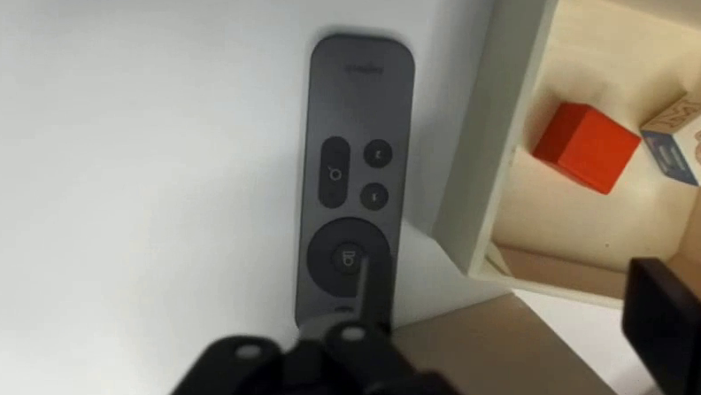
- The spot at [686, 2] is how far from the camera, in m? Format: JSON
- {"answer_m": 0.260}
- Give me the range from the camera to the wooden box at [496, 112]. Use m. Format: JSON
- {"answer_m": 0.264}
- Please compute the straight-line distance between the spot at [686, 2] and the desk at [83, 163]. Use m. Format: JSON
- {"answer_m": 0.261}
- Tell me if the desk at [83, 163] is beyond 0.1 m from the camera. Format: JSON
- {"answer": true}
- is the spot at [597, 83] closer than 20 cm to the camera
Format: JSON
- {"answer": false}
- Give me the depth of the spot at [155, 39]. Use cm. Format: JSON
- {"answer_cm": 28.1}
